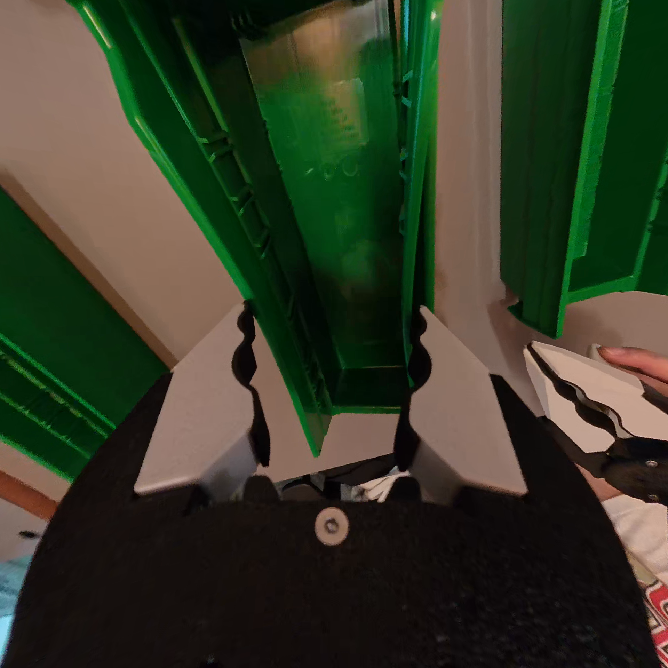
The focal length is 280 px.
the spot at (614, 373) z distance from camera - 18.3 centimetres.
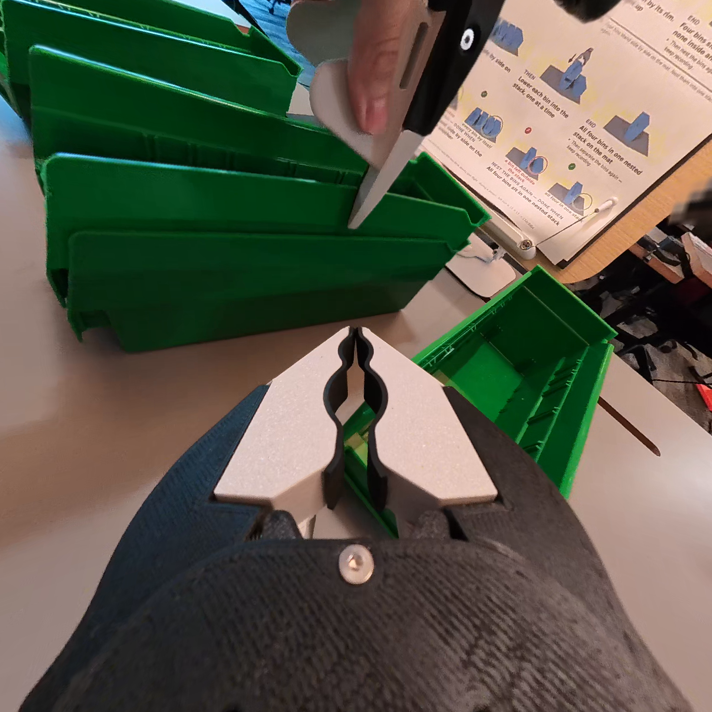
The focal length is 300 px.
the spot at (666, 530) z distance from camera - 31.9 centimetres.
